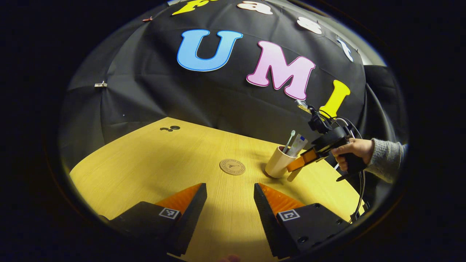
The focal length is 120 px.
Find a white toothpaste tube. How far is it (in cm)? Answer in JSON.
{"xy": [298, 143], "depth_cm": 31.6}
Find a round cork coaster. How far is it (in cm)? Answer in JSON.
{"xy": [232, 167], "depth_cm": 37.4}
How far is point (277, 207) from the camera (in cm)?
8.7
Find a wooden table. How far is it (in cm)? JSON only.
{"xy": [145, 163], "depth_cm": 25.8}
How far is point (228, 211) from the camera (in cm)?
20.1
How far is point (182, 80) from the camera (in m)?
0.523
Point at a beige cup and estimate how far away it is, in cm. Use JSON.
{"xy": [278, 166], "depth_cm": 33.8}
